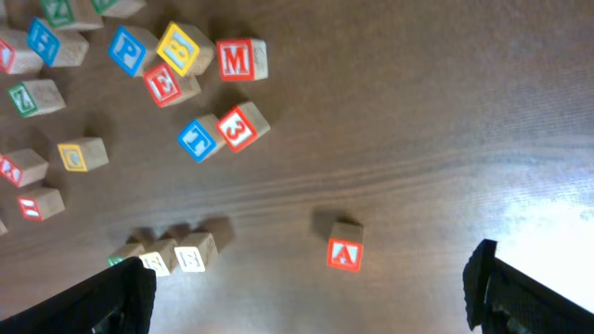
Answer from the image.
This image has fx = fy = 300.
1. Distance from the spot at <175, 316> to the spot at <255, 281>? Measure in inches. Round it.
6 in
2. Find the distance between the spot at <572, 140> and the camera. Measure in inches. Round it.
9 in
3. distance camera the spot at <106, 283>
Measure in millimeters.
72 mm
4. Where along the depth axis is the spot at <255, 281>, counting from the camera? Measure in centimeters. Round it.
35 cm
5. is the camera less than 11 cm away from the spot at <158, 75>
No
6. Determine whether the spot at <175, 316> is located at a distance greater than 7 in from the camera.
Yes
